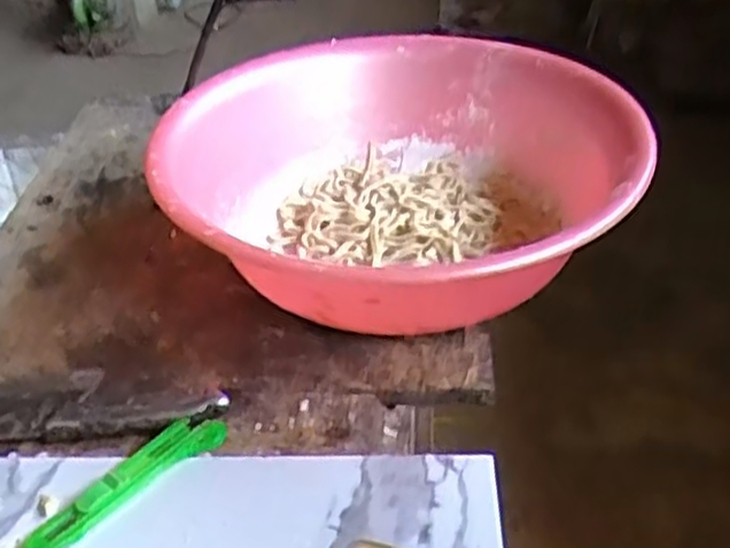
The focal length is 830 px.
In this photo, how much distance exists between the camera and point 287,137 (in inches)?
32.35

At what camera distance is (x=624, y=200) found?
0.591 m

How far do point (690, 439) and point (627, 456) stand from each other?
14.8cm

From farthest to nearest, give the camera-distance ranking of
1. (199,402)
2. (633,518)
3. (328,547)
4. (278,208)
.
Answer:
1. (633,518)
2. (278,208)
3. (199,402)
4. (328,547)

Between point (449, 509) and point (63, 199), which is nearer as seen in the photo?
point (449, 509)

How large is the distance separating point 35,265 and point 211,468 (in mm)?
332

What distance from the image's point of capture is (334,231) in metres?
0.741

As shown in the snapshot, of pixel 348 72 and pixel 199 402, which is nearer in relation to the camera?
pixel 199 402

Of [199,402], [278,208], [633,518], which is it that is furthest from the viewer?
[633,518]

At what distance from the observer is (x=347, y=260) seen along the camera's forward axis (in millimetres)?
715

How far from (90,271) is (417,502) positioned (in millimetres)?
396

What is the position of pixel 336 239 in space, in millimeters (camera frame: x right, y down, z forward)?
(-25, -30, 728)

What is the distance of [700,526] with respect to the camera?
1382mm

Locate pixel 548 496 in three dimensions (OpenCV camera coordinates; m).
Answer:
(0.318, 0.386, 1.440)

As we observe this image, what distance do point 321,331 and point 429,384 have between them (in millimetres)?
100

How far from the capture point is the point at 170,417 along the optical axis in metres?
0.579

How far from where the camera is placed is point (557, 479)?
1488mm

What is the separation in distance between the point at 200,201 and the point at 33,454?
0.235 meters

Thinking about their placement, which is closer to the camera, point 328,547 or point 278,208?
point 328,547

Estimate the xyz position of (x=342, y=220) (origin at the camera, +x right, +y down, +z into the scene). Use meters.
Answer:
(-0.020, -0.049, 0.754)

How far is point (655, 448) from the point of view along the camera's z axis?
5.363 feet

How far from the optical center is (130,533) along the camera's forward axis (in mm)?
506

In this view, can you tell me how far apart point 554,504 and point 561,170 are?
777mm
